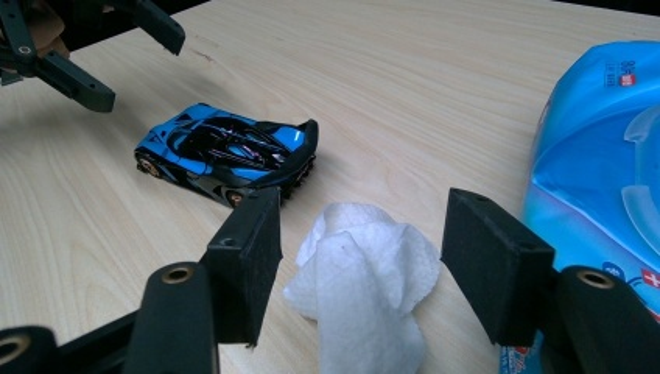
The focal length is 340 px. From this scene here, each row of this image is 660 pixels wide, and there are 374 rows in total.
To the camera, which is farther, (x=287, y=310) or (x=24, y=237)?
(x=24, y=237)

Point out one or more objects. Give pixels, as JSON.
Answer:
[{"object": "crumpled wipe", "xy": [361, 287]}]

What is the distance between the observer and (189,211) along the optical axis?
0.225 meters

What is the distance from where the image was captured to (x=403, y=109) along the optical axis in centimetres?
27.9

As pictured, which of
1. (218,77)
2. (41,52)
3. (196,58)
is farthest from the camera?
(196,58)

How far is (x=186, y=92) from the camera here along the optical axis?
33.9 centimetres

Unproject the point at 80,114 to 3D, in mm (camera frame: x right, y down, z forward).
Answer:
(-247, -72, 332)

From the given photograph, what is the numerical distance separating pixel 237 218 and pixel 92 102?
0.196 meters

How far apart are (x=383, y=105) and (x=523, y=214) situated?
0.549ft

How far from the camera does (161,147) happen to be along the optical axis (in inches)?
9.46

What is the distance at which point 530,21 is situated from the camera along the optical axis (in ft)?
1.211

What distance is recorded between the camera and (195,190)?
0.769 ft

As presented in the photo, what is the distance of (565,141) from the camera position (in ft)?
0.515

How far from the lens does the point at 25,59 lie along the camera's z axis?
197 mm

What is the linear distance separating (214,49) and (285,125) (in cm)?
24.6

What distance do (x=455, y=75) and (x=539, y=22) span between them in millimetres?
147

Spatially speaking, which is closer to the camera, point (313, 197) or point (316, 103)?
point (313, 197)

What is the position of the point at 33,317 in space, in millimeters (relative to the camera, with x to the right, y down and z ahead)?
(-161, 71, 183)
